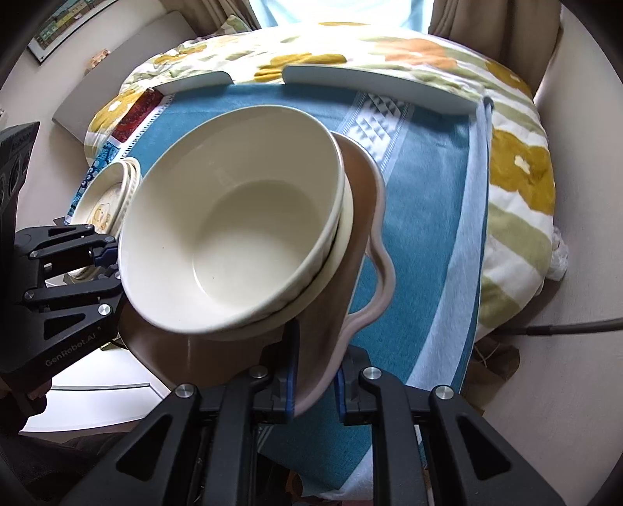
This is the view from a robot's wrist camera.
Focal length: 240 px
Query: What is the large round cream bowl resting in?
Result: It is resting in a brown dish with a looped handle.
Query: Camera distance of the blue cloth near (x=425, y=218)?
Result: 181 mm
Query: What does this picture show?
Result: Black gripper arms reach toward stacked cream bowls and a brown dish with a handle, with a blue cloth and patterned bedding behind them.
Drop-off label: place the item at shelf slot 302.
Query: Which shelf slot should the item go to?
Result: Slot 302
